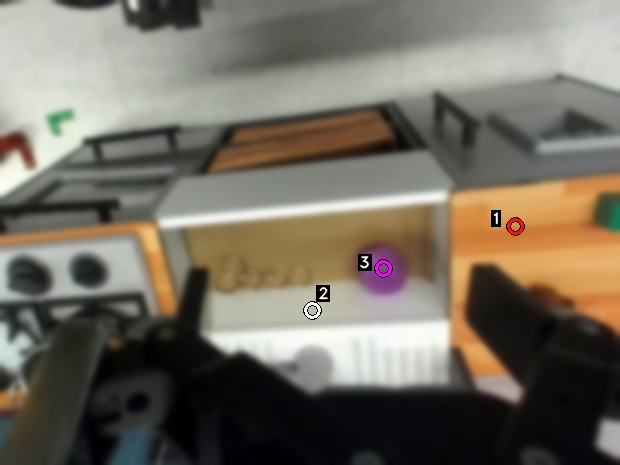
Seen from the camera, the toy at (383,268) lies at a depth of 62 cm.
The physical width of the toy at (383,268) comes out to 6 cm.
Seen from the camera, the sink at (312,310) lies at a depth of 63 cm.
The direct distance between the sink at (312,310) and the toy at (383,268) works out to 11 cm.
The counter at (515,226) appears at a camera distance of 50 cm.
